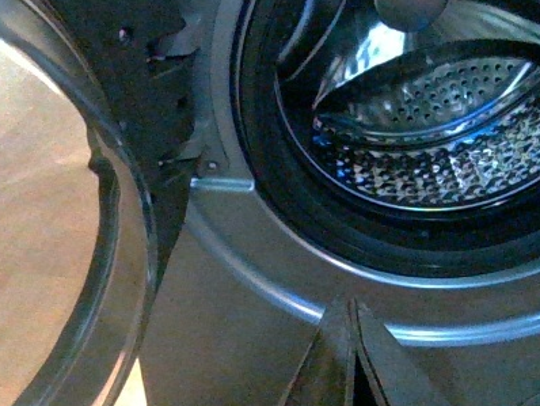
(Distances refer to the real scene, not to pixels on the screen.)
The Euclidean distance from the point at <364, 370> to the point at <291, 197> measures 0.414 meters.
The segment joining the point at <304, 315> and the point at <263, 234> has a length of 0.102 meters.
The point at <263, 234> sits 0.499 meters from the camera.
